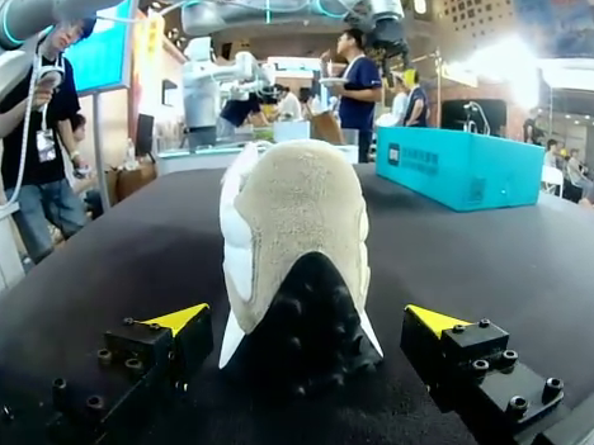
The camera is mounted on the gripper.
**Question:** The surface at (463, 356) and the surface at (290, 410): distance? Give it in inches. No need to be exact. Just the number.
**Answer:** 4

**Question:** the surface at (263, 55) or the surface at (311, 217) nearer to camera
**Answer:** surface at (311, 217)

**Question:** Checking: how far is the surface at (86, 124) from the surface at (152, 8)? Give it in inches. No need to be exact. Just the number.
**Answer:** 144

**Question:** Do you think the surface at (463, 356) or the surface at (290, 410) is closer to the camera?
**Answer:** surface at (463, 356)

